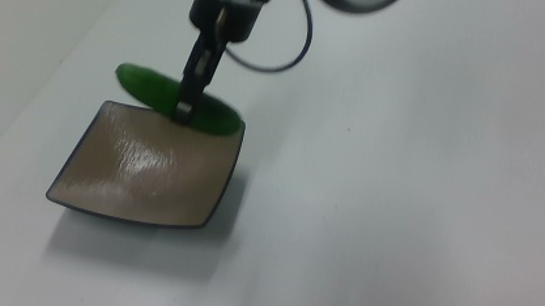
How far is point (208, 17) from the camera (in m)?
0.876
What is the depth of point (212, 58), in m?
0.892
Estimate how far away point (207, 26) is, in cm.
88.1
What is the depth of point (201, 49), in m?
0.892
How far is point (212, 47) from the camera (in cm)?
88.9
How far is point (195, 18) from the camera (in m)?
0.890
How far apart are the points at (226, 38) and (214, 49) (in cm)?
1.8
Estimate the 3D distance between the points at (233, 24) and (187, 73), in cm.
7.4
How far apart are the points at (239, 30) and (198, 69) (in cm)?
6.4
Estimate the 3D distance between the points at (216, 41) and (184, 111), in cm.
10.4
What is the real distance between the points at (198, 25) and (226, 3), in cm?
4.1
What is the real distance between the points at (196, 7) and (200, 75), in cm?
7.7
